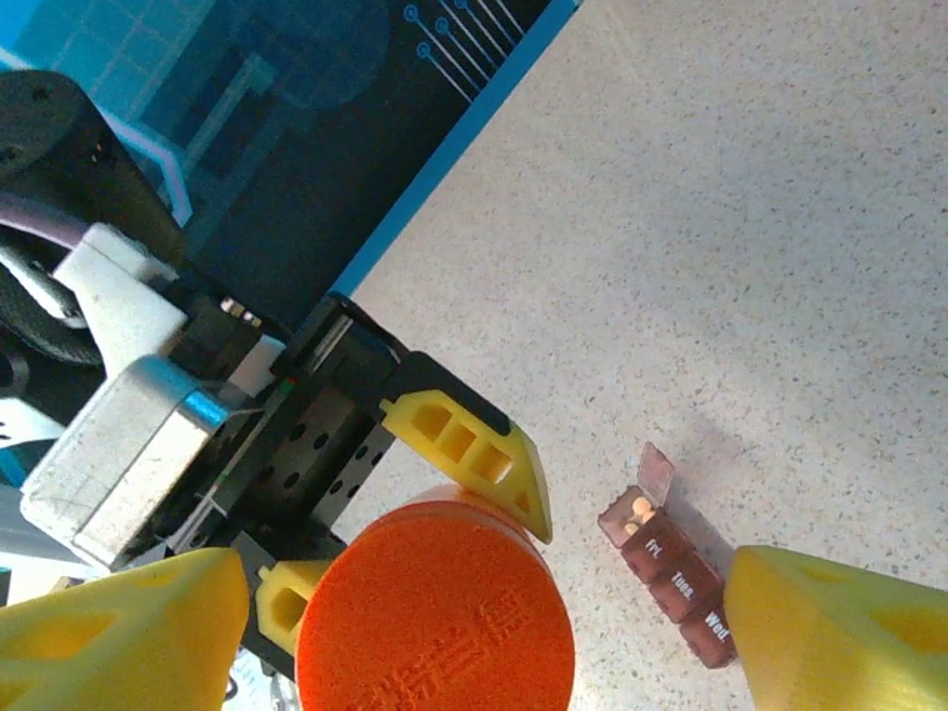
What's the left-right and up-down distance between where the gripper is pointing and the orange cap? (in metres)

left: 0.008 metres, down: 0.013 metres

